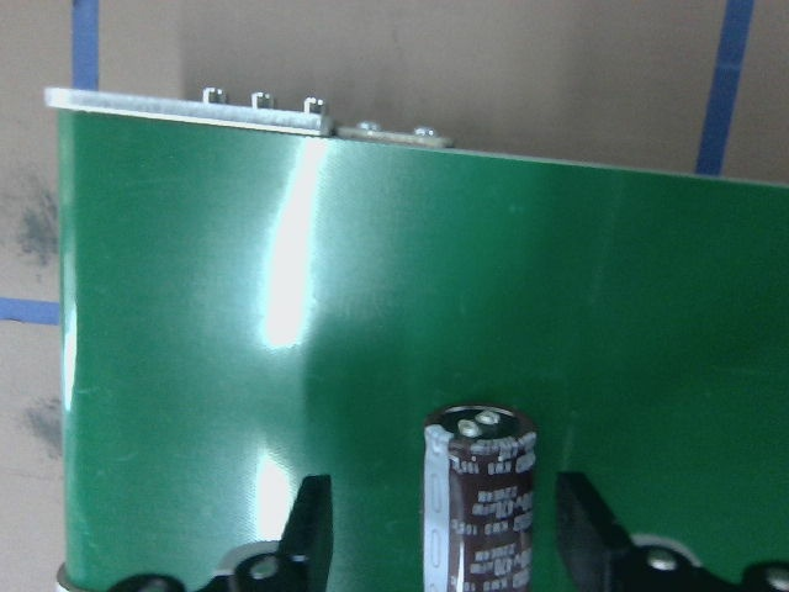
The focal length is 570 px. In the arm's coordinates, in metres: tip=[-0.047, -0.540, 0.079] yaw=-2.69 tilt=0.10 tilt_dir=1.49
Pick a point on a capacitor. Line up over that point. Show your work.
Capacitor: at (477, 496)
Going straight down, the gripper lands at: (442, 502)
Error right in the image ≈ 0.008 m
Error up in the image ≈ 0.006 m
Image right, in the arm's axes = (cos(yaw), sin(yaw)) = (cos(-2.69), sin(-2.69)) = (-0.900, -0.436)
Image up, in the arm's axes = (-sin(yaw), cos(yaw)) = (0.436, -0.900)
Move = error right × image right + error up × image up = 0.008 × (-0.900, -0.436) + 0.006 × (0.436, -0.900) = (-0.005, -0.009) m
Goal = tip + move = (-0.047, -0.540) + (-0.005, -0.009) = (-0.052, -0.549) m
Length of the move = √((-0.005)² + (-0.009)²) = 0.010 m
Lined up to begin with (within 0.02 m)? 0.010 < 0.02, so yes
